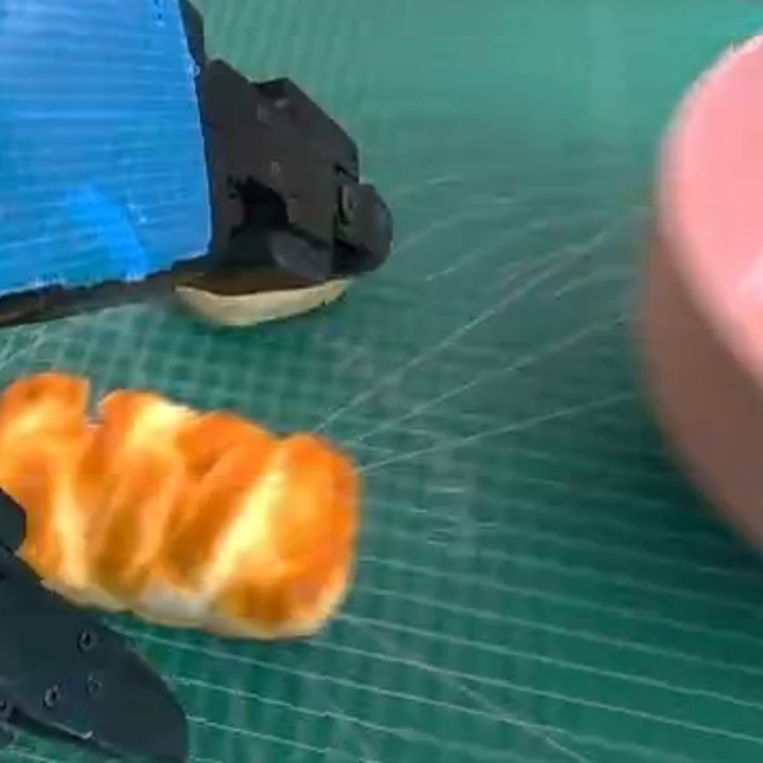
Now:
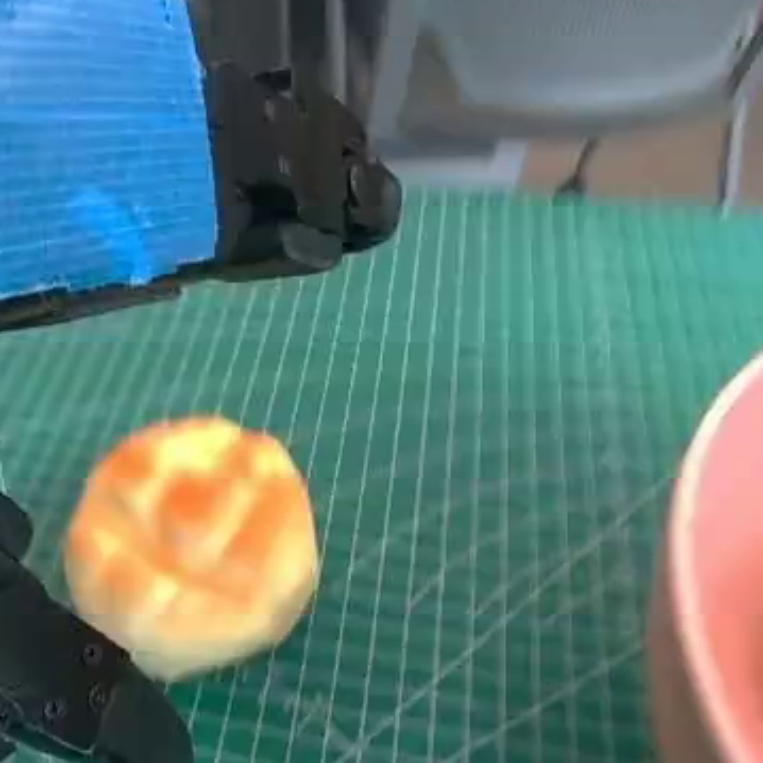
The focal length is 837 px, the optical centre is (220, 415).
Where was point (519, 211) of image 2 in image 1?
out of view
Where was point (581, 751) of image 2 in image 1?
[572, 385]
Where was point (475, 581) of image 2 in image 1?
[490, 266]
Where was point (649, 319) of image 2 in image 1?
[651, 77]
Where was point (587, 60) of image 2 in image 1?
out of view
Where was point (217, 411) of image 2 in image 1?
hidden
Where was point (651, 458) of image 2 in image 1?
[644, 183]
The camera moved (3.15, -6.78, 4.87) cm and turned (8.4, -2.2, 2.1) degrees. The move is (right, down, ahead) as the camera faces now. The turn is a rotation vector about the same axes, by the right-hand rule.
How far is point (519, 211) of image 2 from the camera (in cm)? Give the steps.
In image 1: out of view, so can't triangulate
Depth ≈ 40.2 cm
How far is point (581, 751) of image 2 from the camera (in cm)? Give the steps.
In image 1: (572, 385)
Lens distortion: small
With the camera's turn undone = (572, 385) rotated by (-8.4, 2.2, -2.1) degrees = (613, 495)
Disparity in y = 495 - 751 = -256 px
Pixels from centre = 495 - 415 = 80 px
Depth = (focal length × move down - pixels from centre × move ahead) / disparity = (837 × (-6.78) - 80 × 4.87) / (-256) = (-5674.86 - 389.6) / (-256) = -6064.46 / (-256) = 23.7 cm
